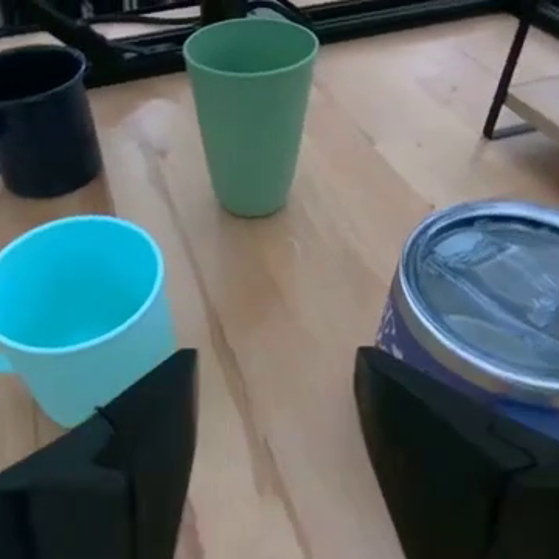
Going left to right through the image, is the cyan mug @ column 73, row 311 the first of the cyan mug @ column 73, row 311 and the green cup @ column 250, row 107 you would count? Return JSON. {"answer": "yes"}
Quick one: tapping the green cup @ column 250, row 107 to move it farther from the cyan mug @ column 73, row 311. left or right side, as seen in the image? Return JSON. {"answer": "left"}
